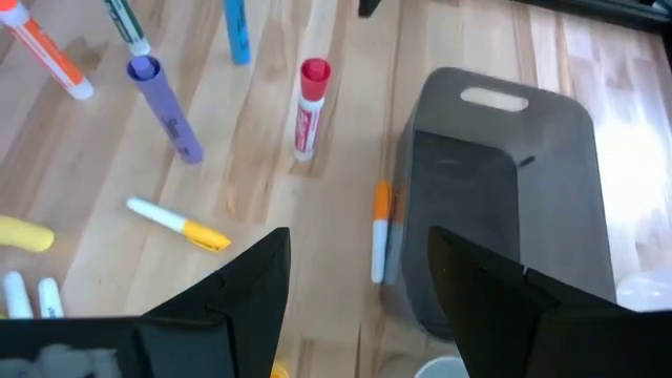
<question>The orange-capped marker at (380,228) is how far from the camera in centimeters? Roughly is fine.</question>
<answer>29</answer>
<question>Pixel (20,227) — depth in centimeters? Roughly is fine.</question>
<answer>22</answer>
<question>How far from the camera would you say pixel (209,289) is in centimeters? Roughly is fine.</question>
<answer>7</answer>
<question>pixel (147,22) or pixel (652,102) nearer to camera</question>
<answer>pixel (147,22)</answer>
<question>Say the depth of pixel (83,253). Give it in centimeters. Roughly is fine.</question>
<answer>25</answer>
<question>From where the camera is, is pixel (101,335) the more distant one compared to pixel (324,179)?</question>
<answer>No</answer>
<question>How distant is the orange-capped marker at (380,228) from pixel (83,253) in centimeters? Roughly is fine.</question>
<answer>23</answer>
